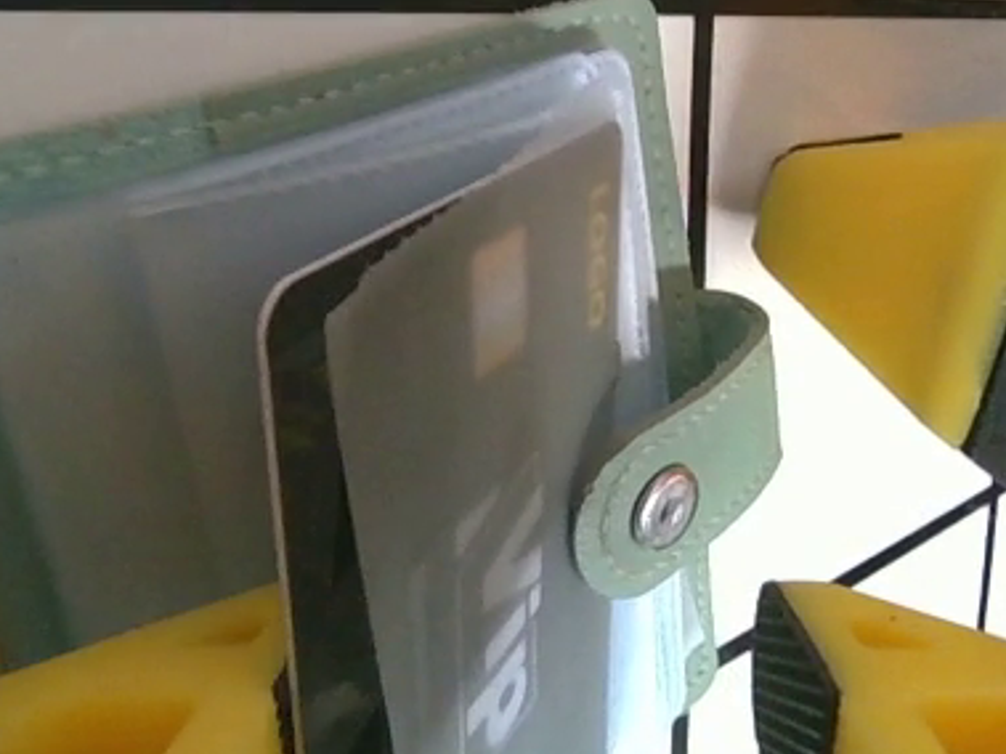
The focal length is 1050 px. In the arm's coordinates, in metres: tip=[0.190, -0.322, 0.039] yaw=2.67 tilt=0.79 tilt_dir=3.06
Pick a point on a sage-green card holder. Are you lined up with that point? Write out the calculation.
Sage-green card holder: at (57, 290)
Where the gripper would land if it went straight down: (529, 609)
Offset right in the image ≈ -0.032 m
Offset up in the image ≈ 0.031 m
Image right, in the arm's axes = (cos(yaw), sin(yaw)) = (cos(2.67), sin(2.67)) = (-0.891, 0.454)
Image up, in the arm's axes = (-sin(yaw), cos(yaw)) = (-0.454, -0.891)
Move = offset right * image right + offset up * image up = -0.032 * (-0.891, 0.454) + 0.031 * (-0.454, -0.891) = (0.014, -0.042) m
Target = tip + move = (0.190, -0.322) + (0.014, -0.042) = (0.204, -0.364) m
Length of the move = sqrt(0.014^2 + (-0.042)^2) = 0.044 m
Lined up (within 0.02 m)? 0.044 >= 0.02, so no
